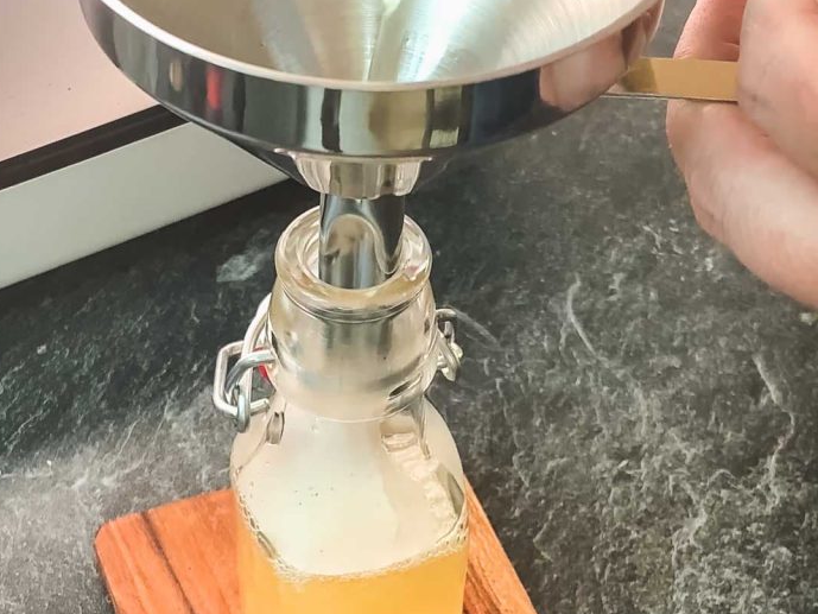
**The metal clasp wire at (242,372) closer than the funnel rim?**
No

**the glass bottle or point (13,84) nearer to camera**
The glass bottle

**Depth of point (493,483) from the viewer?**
52.7 centimeters

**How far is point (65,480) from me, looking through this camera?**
52.9 centimeters

